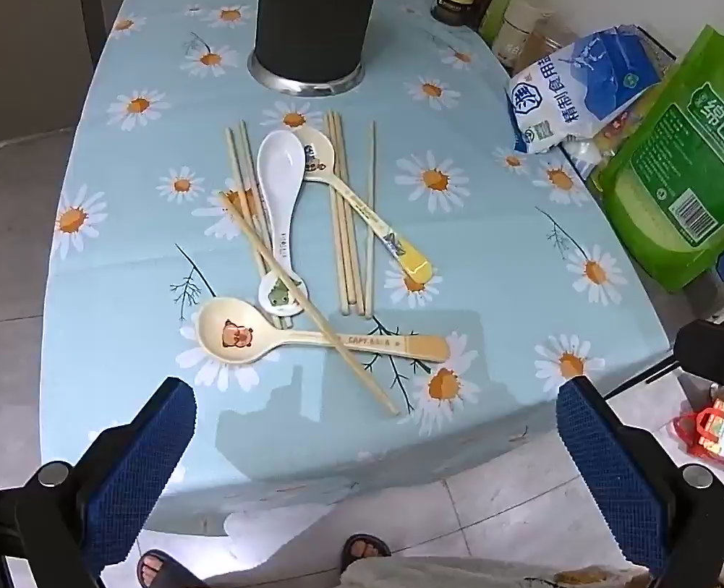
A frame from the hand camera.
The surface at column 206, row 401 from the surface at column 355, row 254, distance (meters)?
About 0.140 meters.
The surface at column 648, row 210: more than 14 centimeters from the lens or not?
Yes.
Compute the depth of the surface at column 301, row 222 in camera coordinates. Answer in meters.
Looks like 0.316 meters.
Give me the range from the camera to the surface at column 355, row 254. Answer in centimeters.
Roughly 30.6 centimeters.
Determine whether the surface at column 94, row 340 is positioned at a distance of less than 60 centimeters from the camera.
Yes.
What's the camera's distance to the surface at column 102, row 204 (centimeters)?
That's 29.2 centimeters.
